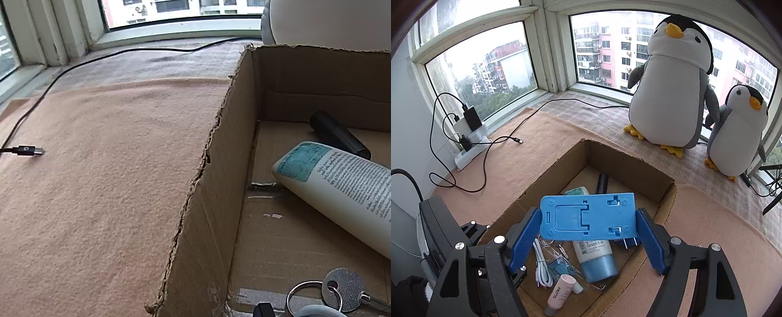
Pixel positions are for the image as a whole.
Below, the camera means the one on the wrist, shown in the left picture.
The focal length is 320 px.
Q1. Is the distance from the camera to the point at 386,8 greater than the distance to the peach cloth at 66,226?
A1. Yes

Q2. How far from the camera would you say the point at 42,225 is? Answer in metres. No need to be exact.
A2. 0.19 m

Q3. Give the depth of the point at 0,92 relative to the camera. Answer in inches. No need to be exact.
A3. 16 in

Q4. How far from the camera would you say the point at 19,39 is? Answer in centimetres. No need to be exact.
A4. 45 cm

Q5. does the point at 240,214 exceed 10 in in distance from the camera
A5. No

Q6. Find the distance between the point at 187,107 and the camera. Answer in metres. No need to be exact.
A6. 0.28 m

